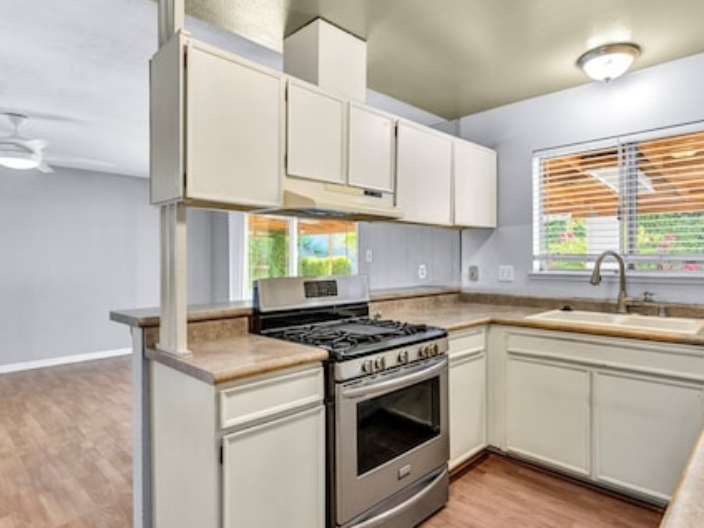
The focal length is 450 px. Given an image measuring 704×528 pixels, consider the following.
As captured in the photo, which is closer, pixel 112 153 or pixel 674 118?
pixel 674 118

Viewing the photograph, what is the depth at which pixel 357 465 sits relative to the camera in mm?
1838

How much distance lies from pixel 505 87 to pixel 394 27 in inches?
44.1

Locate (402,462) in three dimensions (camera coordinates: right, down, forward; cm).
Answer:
(23, 88, 201)

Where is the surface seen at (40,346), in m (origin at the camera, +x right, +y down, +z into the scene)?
(-3.57, 0.94, 5.33)

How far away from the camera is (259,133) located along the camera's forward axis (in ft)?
6.19

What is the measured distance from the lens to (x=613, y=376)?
7.25 feet

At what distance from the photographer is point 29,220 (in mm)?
5196

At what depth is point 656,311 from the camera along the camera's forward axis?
260 cm

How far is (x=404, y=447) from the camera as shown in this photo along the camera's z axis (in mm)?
2061

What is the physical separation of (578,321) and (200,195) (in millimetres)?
2197

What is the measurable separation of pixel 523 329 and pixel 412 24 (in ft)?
5.72

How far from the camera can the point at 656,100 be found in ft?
8.69

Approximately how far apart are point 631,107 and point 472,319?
167 cm

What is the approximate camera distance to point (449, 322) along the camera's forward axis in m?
2.52

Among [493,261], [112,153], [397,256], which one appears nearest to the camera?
[493,261]

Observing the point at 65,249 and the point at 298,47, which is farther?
the point at 65,249

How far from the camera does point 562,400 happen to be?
2.41m

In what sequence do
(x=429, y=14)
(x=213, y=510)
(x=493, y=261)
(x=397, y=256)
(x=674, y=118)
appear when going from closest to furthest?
(x=213, y=510) < (x=429, y=14) < (x=674, y=118) < (x=493, y=261) < (x=397, y=256)

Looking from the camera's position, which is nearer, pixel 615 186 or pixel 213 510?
pixel 213 510

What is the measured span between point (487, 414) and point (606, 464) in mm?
666

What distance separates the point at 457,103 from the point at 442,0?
1371 mm

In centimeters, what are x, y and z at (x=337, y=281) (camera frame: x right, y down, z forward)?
(-7, 10, 253)
